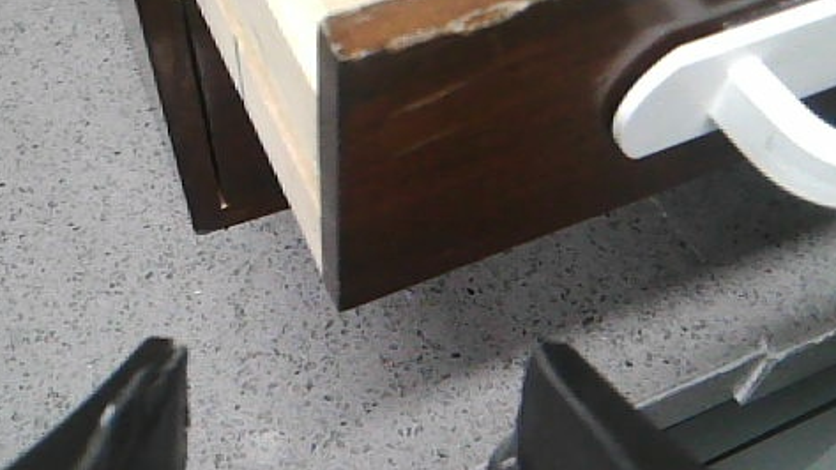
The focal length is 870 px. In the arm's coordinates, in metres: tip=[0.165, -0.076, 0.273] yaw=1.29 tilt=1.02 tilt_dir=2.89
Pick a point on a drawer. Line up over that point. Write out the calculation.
Drawer: at (497, 117)
Spot straight below the gripper: below the image
Offset right in the image ~ 0.025 m
Offset up in the image ~ 0.052 m
Image right, in the arm's axes = (cos(yaw), sin(yaw)) = (cos(1.29), sin(1.29)) = (0.277, 0.961)
Image up, in the arm's axes = (-sin(yaw), cos(yaw)) = (-0.961, 0.277)
Move = offset right * image right + offset up * image up = 0.025 * (0.277, 0.961) + 0.052 * (-0.961, 0.277) = (-0.043, 0.038) m
Goal = tip + move = (0.165, -0.076) + (-0.043, 0.038) = (0.122, -0.038) m
Distance to move = sqrt((-0.043)**2 + 0.038**2) = 0.057 m
Lined up already (within 0.02 m)? 0.057 >= 0.02, so no
